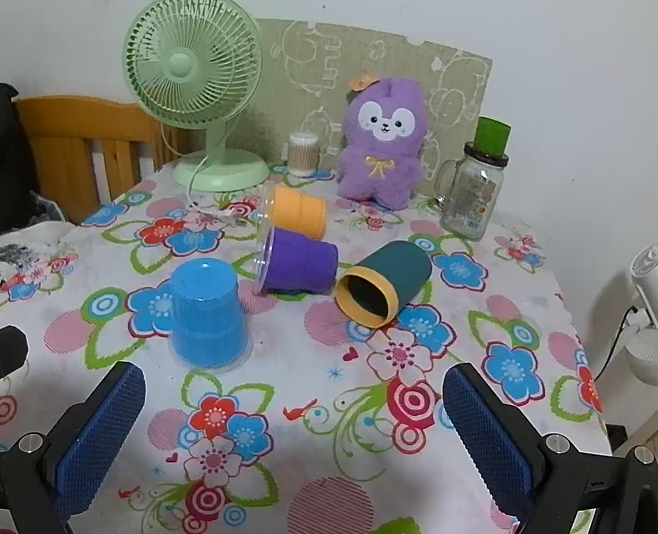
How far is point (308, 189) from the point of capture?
0.608 meters

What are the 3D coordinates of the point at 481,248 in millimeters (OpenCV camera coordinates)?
(240, -29, 529)

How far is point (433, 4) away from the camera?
470 mm

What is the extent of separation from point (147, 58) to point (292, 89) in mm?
279

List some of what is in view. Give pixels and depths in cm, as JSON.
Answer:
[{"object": "purple plush toy", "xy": [381, 141], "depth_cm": 53.7}, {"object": "flowered tablecloth", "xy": [355, 448], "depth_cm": 25.1}, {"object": "orange cup", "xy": [299, 212], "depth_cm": 43.5}, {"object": "green lid", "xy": [493, 136], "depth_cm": 45.7}, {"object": "purple cup", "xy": [299, 261], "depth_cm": 35.0}, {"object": "green desk fan", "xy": [197, 80], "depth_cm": 41.9}]

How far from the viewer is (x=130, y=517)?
171mm

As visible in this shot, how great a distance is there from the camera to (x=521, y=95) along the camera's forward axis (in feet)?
1.721

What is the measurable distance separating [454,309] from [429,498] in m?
0.229

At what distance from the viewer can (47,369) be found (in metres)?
0.244

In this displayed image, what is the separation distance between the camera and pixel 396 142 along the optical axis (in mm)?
536

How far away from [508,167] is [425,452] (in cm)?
55.0

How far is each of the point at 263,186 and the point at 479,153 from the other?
35.3cm

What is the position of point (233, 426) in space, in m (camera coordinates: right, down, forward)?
(-0.071, 0.123, 0.250)

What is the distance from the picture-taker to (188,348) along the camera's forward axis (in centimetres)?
27.2

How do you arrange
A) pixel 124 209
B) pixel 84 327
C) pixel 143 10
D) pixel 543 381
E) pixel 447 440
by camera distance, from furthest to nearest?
1. pixel 124 209
2. pixel 143 10
3. pixel 543 381
4. pixel 84 327
5. pixel 447 440

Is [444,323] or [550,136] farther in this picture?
[550,136]

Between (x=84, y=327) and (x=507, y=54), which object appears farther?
(x=507, y=54)

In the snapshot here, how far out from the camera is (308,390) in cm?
28.9
